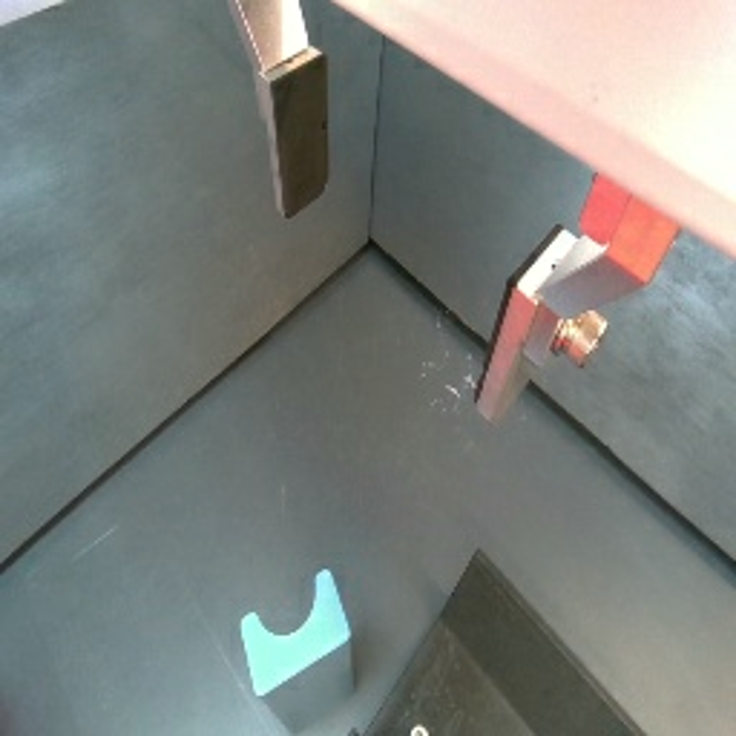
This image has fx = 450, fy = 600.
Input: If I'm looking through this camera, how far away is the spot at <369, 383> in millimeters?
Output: 351 mm
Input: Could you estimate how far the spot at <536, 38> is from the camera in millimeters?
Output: 69 mm
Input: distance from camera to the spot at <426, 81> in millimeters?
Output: 380 mm
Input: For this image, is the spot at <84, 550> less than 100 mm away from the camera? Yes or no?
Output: no
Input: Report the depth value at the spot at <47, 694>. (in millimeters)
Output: 254 mm
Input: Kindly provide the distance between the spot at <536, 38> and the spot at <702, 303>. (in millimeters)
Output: 288 mm
